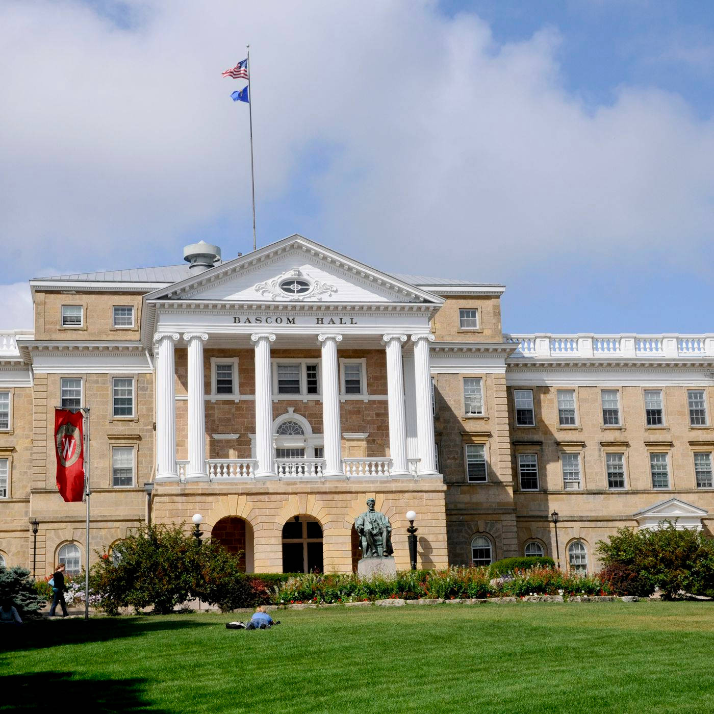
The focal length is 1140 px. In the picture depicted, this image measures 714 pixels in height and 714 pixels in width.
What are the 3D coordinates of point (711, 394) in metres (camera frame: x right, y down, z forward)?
(18.53, 1.99, 59.75)

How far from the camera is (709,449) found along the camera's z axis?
194 ft

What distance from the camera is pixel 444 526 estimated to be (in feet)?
151

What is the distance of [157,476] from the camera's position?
4528cm

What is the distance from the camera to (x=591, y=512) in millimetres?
56969

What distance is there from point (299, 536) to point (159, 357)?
999 cm

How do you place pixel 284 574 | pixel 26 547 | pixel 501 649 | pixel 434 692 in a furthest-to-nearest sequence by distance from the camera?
pixel 26 547, pixel 284 574, pixel 501 649, pixel 434 692

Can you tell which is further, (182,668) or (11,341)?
(11,341)

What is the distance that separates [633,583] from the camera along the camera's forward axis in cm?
3591

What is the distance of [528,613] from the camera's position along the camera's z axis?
98.2 feet

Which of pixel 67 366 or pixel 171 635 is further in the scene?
pixel 67 366

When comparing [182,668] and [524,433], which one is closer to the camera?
[182,668]

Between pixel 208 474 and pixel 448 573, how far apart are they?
1224 cm

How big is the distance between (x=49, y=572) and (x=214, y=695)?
33.9 metres

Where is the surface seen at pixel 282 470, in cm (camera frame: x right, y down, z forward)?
(-303, 463, 4638)

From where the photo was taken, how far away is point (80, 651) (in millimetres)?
22703

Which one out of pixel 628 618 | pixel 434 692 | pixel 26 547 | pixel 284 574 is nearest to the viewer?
pixel 434 692

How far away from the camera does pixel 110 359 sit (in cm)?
5244

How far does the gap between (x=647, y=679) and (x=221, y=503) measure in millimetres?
28129

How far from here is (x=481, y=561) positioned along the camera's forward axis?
53938mm

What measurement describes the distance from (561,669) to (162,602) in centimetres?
1542

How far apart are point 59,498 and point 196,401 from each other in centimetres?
924

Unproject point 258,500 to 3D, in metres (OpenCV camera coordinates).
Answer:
(-3.90, 5.70, 45.38)
